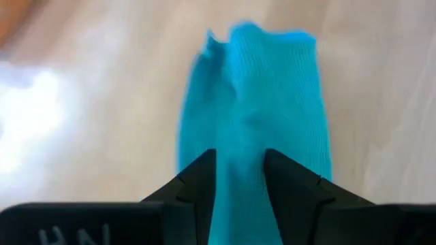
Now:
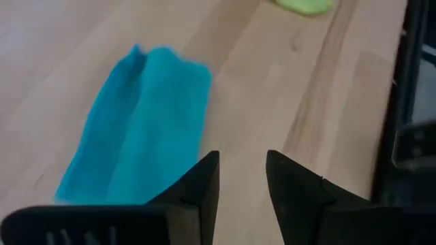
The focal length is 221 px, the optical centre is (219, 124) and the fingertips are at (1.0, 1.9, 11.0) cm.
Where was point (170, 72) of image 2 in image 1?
[260, 53]
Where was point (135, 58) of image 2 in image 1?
[212, 49]
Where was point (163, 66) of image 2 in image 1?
[250, 47]
